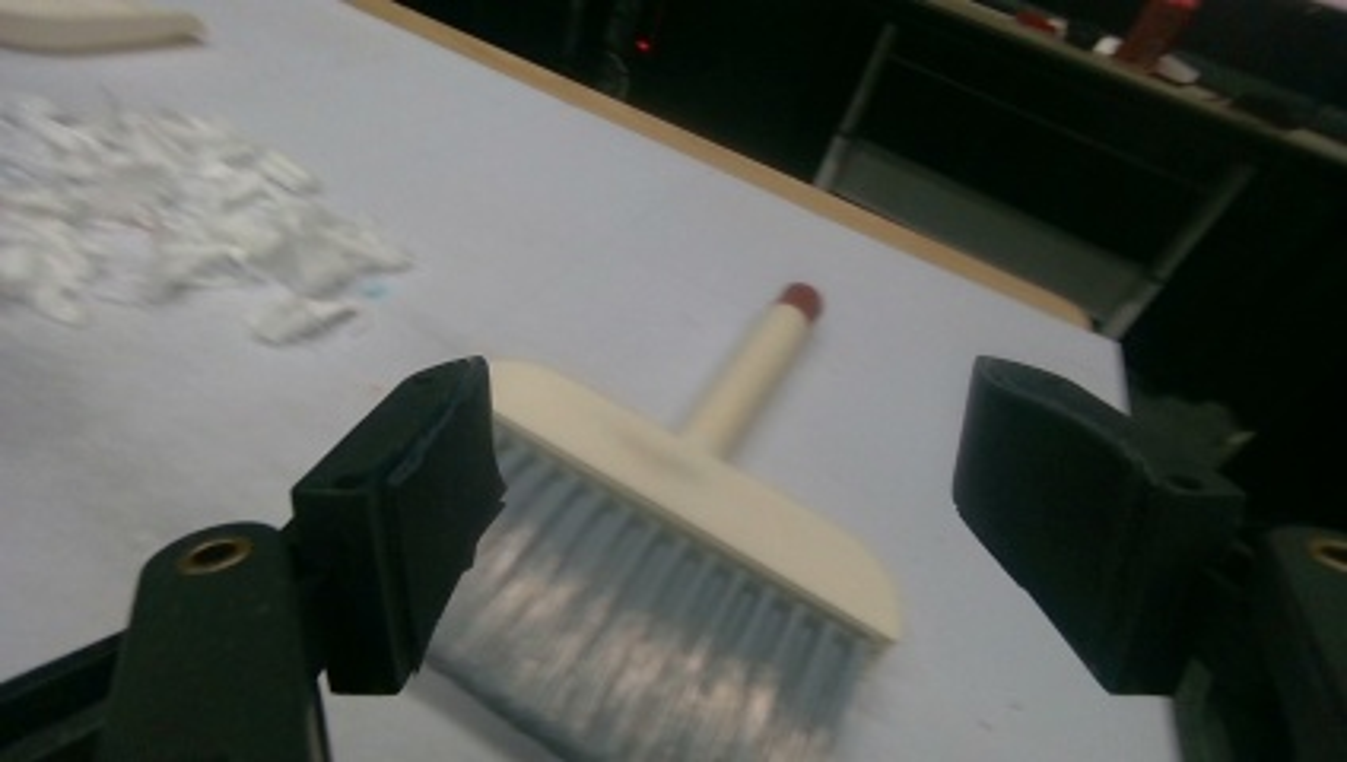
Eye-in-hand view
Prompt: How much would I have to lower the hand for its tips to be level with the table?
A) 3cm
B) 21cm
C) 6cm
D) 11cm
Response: D

